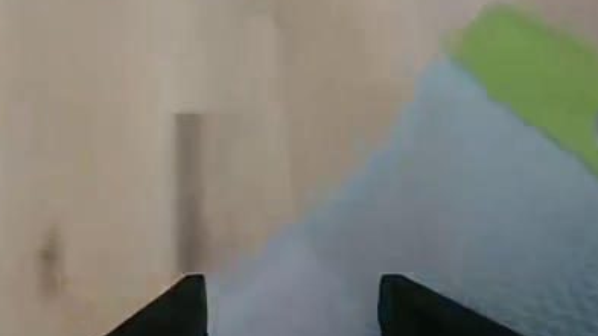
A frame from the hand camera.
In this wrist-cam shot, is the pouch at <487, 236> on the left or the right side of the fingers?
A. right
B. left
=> A
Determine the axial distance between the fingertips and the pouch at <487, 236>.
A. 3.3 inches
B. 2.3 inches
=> B
